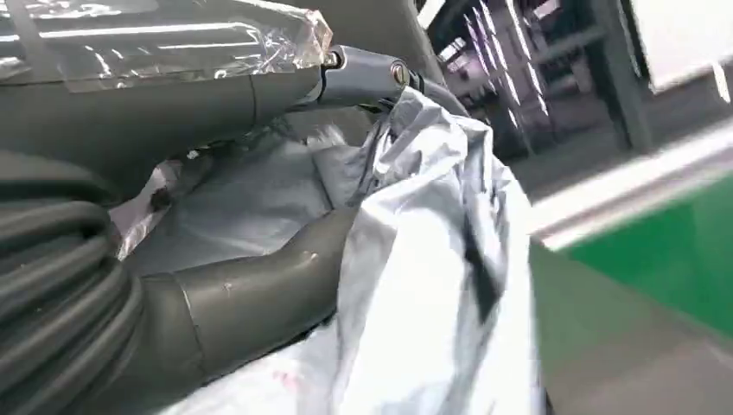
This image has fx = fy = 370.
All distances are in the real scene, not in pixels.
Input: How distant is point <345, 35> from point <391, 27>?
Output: 30mm.
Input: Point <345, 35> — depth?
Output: 239mm.
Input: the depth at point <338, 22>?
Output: 238mm.
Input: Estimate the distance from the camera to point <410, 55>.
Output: 245mm.
